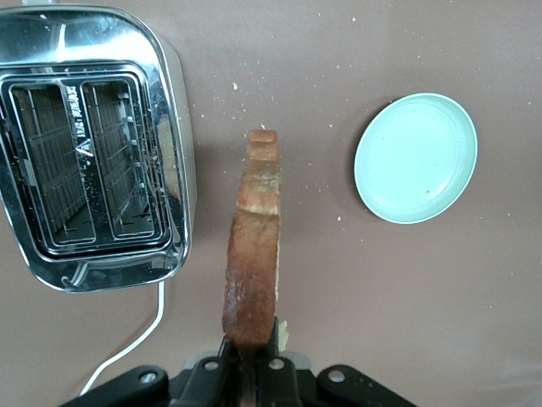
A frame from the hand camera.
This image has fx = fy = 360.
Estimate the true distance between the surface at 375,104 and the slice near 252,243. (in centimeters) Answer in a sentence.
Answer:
The straight-line distance between the surface at 375,104 and the slice near 252,243 is 44.3 cm.
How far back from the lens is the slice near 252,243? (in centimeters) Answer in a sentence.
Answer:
From where the picture was taken, the slice near 252,243 is about 13.2 cm away.
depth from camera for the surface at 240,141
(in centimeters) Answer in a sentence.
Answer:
Relative to the camera, the surface at 240,141 sits at a depth of 50.1 cm.
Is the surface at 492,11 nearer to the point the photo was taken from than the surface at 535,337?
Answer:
yes
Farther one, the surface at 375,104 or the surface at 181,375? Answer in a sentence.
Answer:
Of the surface at 375,104 and the surface at 181,375, the camera is farther from the surface at 375,104.
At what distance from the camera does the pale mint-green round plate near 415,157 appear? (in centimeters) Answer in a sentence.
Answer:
Seen from the camera, the pale mint-green round plate near 415,157 lies at a depth of 54.8 cm.
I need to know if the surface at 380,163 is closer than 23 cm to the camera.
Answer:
no
